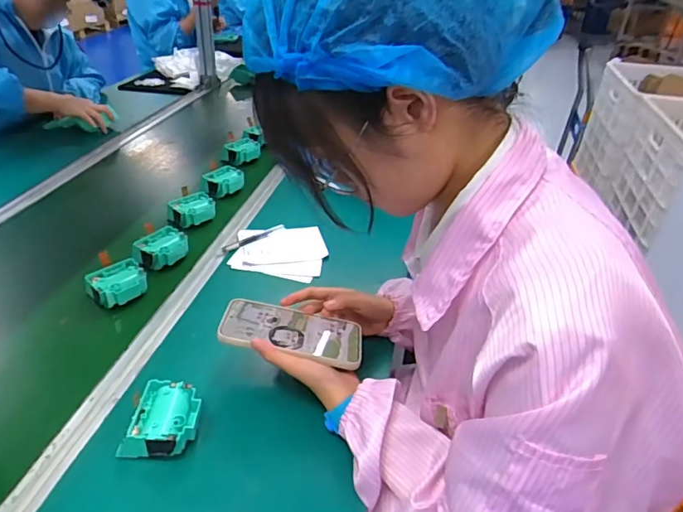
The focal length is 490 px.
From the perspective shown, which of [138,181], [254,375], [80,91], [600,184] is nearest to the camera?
[254,375]

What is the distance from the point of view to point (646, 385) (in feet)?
1.248

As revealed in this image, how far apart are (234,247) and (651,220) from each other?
1140 millimetres

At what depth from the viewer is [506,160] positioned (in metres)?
0.406

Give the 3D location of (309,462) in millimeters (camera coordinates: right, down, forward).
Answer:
(-35, 220, 517)

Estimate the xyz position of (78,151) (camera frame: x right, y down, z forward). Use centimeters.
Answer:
(-69.3, -27.6, 123.4)

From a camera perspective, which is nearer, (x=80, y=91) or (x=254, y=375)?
(x=254, y=375)

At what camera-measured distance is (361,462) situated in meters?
0.471

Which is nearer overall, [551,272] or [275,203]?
[551,272]

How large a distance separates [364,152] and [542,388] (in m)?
0.216

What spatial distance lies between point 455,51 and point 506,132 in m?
0.104

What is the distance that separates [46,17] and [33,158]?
0.365m

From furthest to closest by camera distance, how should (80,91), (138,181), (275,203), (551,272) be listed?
(80,91), (138,181), (275,203), (551,272)

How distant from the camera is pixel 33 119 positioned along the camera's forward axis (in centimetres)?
124.4

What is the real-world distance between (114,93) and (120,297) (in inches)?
80.97

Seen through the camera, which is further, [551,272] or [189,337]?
[189,337]

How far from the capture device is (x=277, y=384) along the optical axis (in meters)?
0.597

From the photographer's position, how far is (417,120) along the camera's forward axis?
0.379 metres

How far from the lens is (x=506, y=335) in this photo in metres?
0.364

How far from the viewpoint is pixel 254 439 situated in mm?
537

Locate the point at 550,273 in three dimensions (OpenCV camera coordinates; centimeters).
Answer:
(15.1, 1.3, 36.5)

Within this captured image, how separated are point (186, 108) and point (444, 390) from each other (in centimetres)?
143.1

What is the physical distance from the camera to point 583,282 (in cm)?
35.4
